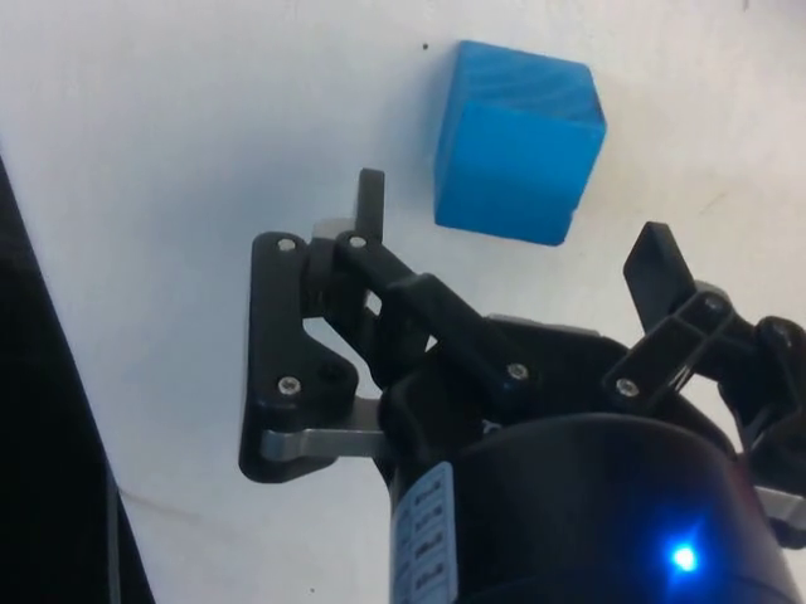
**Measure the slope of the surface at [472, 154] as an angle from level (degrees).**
1

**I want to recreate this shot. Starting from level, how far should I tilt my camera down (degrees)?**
50

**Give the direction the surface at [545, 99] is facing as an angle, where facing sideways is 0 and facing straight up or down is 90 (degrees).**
1

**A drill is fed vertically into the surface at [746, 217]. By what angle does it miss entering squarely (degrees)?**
0

